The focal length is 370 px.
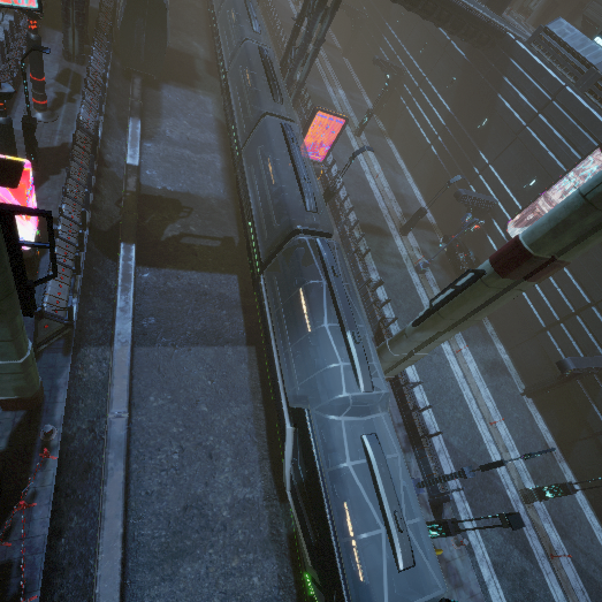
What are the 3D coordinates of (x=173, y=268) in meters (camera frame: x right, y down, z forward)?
(-6.40, -1.66, 18.46)

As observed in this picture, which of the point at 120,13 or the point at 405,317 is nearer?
the point at 405,317

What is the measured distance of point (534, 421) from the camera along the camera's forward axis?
72.4 feet

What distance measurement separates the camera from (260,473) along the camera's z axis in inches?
594

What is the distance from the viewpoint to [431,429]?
18473mm

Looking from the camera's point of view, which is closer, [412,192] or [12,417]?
[12,417]

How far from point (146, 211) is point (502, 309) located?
23357 millimetres

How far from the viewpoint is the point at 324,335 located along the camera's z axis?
48.2 ft

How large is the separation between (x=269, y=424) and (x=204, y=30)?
1453 inches

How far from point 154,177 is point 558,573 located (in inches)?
1116

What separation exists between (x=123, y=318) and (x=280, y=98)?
14.1 metres

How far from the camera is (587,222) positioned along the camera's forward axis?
9.29m

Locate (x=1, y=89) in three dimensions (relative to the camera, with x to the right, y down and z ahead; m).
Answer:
(-10.00, -7.10, 12.07)

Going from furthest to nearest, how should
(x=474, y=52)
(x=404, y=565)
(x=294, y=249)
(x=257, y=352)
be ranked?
(x=474, y=52), (x=257, y=352), (x=294, y=249), (x=404, y=565)

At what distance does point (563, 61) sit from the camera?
2222 cm

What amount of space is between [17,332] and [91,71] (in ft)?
65.4

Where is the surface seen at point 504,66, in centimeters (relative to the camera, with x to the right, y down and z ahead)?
(1446, -1669, 2524)

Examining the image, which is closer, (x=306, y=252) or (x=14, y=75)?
(x=306, y=252)

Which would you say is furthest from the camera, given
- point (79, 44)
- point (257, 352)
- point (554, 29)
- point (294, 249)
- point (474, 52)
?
point (474, 52)

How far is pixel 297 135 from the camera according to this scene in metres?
28.6

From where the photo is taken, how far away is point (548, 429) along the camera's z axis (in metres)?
22.2

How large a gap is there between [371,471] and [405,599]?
336cm

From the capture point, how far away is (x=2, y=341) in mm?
8546
